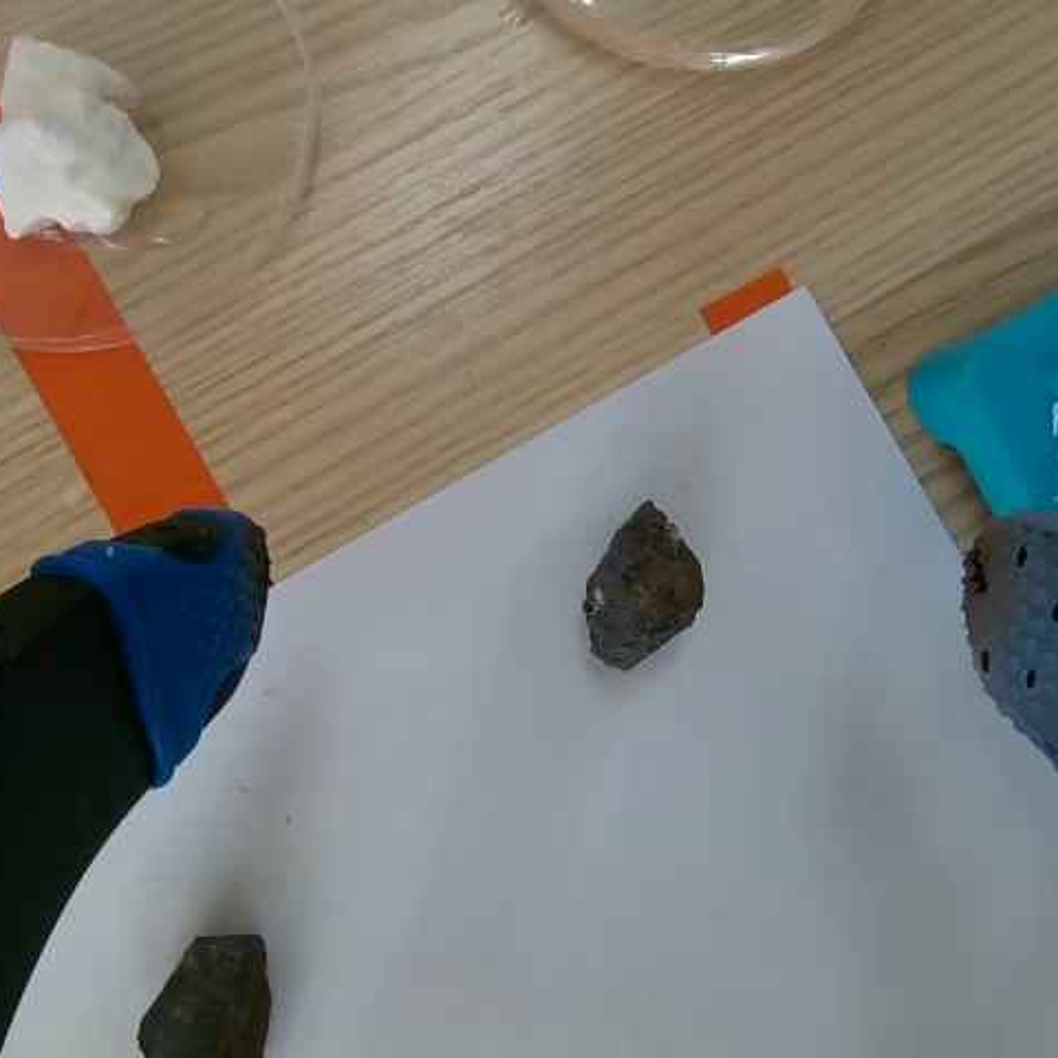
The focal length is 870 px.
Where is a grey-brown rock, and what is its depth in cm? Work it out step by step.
Position in the image: (206, 999)
Endpoints: (157, 996), (270, 996)
Size in pixels = 270 − 157 = 113 px
Physical size ≈ 1.9 cm
Depth = focal length × physical size / size in pixels = 870 × 1.9 / 113 = 14.6 cm
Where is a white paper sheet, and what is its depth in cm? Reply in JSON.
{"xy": [556, 882], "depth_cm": 15.9}
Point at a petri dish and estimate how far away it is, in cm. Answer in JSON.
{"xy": [256, 199], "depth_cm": 16.4}
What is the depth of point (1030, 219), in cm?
17.8
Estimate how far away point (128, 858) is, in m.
0.153
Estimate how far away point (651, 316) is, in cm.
16.9
